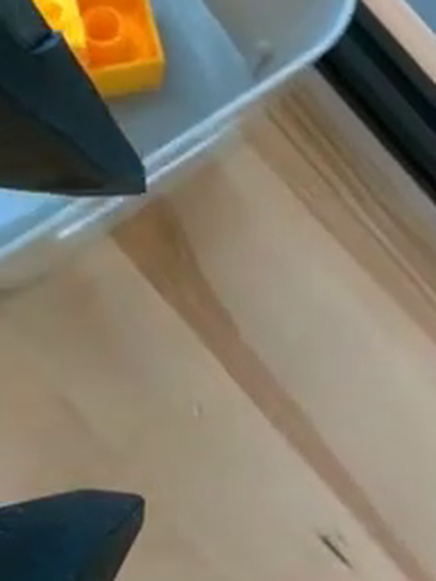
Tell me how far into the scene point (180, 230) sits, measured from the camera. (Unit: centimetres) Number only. 25.1
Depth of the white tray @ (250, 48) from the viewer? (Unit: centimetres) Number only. 25.2
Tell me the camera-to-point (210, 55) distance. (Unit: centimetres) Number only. 25.8
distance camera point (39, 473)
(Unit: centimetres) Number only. 23.4
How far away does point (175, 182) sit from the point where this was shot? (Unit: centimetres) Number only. 25.2
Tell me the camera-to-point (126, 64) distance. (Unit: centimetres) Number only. 23.1
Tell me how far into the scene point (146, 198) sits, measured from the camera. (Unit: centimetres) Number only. 24.8
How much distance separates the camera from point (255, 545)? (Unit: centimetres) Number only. 23.9
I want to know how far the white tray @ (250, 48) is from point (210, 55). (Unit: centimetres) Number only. 1.5
